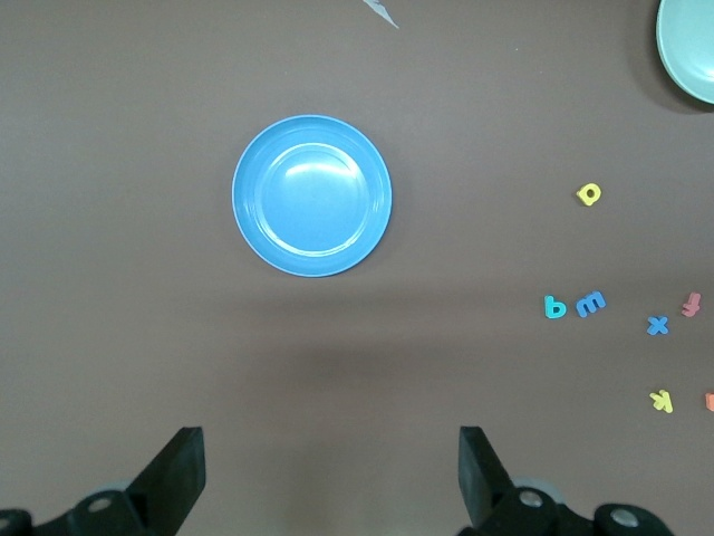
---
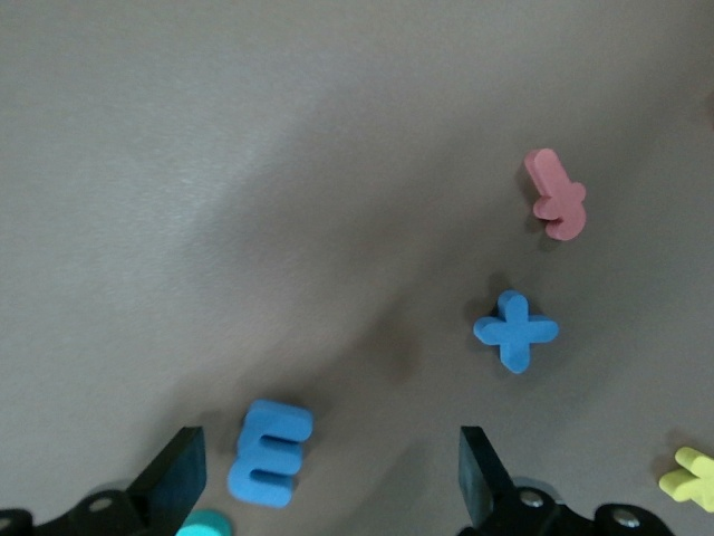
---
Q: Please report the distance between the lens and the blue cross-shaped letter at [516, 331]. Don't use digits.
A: sixteen centimetres
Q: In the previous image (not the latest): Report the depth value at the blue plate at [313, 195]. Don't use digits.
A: fifty-five centimetres
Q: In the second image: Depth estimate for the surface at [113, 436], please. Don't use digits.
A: sixteen centimetres
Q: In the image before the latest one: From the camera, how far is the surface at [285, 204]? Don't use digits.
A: fifty-five centimetres
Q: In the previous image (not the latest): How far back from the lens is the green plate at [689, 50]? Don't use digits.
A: fifty-three centimetres
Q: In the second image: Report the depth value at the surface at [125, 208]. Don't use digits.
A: fifteen centimetres
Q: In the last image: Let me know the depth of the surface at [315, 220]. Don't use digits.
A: fifteen centimetres
